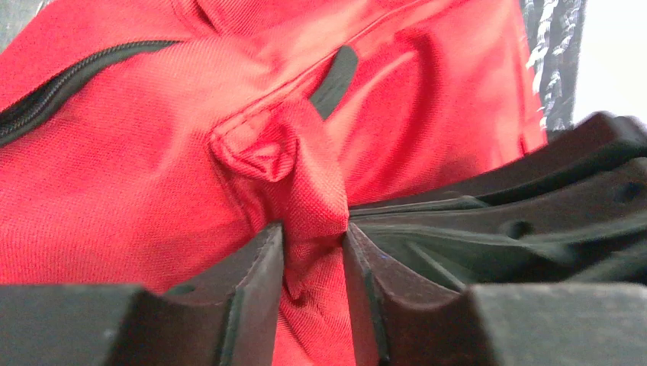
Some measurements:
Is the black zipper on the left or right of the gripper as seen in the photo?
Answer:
I'm going with left.
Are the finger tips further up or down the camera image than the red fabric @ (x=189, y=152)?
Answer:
In the camera image, the finger tips appear further down.
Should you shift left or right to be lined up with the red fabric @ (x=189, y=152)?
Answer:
Confirmed: left.
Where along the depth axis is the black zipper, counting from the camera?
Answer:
Roughly 11.2 cm.
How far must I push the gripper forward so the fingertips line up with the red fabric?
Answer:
I'd say 0.8 cm.
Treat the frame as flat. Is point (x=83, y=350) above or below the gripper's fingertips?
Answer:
In the frame, point (x=83, y=350) is below the gripper's fingertips.
